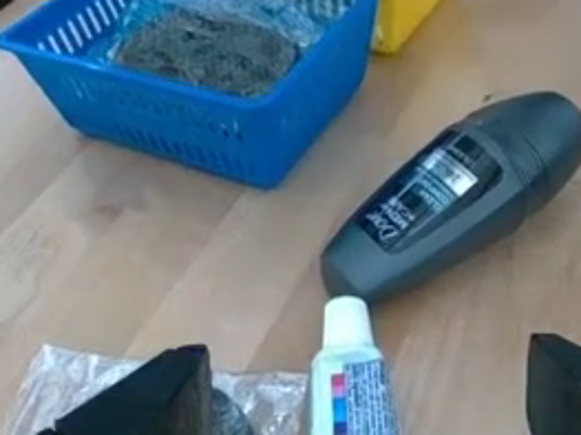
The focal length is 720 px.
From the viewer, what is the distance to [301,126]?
0.315m

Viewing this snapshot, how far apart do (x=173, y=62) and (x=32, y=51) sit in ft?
0.209

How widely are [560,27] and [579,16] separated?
1.5cm

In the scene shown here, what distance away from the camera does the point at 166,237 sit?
0.313m

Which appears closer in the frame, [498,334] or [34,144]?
[498,334]

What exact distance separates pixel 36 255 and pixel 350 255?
145 millimetres

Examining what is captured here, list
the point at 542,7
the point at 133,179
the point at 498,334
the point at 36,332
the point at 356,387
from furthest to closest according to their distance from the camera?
1. the point at 542,7
2. the point at 133,179
3. the point at 36,332
4. the point at 498,334
5. the point at 356,387

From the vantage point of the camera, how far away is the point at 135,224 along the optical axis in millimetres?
322

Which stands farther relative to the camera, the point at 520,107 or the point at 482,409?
the point at 520,107

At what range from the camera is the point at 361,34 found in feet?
1.090

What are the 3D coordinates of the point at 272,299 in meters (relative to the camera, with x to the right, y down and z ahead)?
(-0.007, 0.032, 0.280)

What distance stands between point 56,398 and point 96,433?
0.672ft

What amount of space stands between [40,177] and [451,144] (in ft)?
0.675

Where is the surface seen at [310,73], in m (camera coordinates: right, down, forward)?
(0.008, -0.059, 0.295)

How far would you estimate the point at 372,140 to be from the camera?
1.112 feet

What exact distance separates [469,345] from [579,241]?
0.066m

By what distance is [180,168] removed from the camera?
13.55 inches

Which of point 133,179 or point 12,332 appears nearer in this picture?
point 12,332

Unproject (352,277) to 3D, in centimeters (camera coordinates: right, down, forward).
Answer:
(2.2, 2.2, 25.9)

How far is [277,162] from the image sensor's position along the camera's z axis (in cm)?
31.1

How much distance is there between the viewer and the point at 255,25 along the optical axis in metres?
0.343

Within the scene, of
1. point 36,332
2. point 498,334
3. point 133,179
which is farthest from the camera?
point 133,179

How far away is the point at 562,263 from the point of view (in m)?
0.270
